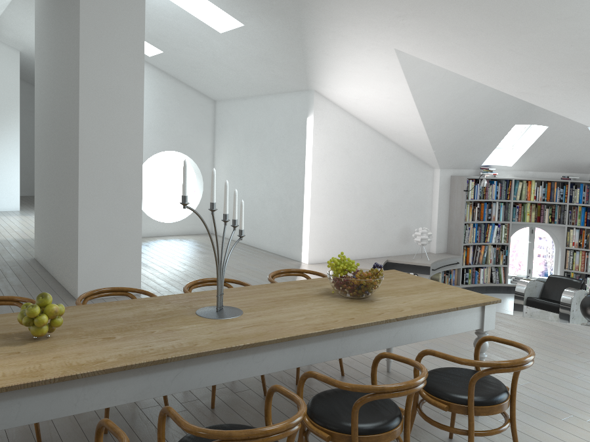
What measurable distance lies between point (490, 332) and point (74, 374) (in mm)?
4442

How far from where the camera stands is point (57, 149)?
23.2ft

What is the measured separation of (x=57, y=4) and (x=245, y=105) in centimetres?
399

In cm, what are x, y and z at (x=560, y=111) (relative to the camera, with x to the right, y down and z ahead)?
(286, -119, 625)

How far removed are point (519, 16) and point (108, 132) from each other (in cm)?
427

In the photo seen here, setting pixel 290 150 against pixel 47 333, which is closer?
pixel 47 333

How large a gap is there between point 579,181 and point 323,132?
459 cm

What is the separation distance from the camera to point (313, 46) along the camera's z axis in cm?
702

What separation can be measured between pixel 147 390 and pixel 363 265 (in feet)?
21.5

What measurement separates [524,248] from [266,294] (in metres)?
24.2

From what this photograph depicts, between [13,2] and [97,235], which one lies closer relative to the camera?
[97,235]

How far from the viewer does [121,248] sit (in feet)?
21.5

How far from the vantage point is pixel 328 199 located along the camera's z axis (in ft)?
29.3

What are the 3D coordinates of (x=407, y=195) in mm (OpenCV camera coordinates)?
(1904, -439, 9823)

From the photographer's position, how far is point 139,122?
6.49 m

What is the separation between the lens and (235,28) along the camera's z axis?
740 cm

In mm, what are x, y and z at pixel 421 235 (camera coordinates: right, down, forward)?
(2046, 225, 9442)

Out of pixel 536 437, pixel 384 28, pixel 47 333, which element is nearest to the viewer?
pixel 47 333

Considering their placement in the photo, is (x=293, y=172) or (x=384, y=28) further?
(x=293, y=172)

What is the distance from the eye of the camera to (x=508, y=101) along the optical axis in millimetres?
8286

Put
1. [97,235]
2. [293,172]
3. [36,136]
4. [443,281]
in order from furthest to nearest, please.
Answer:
1. [443,281]
2. [293,172]
3. [36,136]
4. [97,235]

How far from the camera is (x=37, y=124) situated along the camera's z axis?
8.12 m

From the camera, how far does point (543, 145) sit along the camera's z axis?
31.8ft
